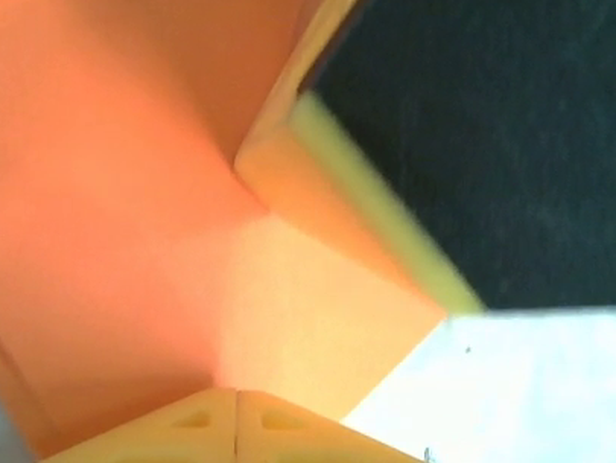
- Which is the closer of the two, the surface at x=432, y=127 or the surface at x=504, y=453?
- the surface at x=432, y=127
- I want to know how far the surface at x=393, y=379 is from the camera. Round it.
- 12 cm
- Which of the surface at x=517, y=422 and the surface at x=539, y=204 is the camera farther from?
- the surface at x=517, y=422
